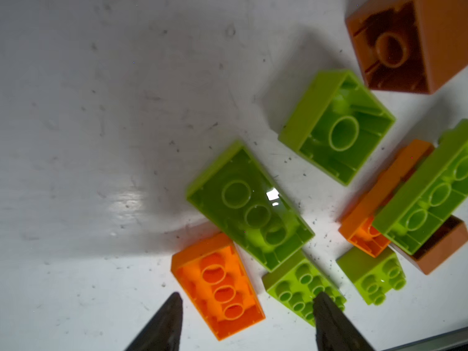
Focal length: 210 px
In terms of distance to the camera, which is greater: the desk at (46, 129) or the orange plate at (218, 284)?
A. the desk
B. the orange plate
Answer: B
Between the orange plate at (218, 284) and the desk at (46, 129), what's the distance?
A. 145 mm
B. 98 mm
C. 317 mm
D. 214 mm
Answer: B
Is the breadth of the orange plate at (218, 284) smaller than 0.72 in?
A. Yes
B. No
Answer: B
